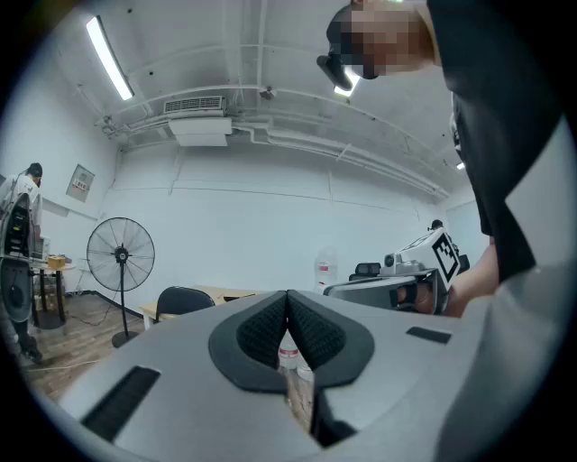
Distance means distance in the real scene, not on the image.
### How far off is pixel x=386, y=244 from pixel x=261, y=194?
2.54 metres

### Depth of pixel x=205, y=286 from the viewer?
1.64 metres

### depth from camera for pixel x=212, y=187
1.99 metres

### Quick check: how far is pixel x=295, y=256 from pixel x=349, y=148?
1.88 metres

